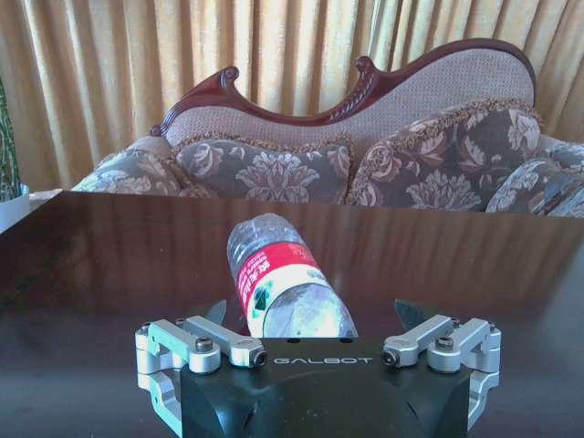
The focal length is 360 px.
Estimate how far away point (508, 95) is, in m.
1.494
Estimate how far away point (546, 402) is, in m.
0.233
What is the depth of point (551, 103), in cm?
213.5
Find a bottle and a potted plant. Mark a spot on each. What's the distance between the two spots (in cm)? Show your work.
Bottle: at (288, 300), depth ~ 21.2 cm
Potted plant: at (15, 205), depth ~ 152.0 cm
Gap across the image ~ 119.3 cm
Depth gap = 152.0 - 21.2 = 130.8 cm
Distance = sqrt(gap across the image**2 + depth gap**2) = sqrt(119.3**2 + 130.8**2) = 177.0 cm
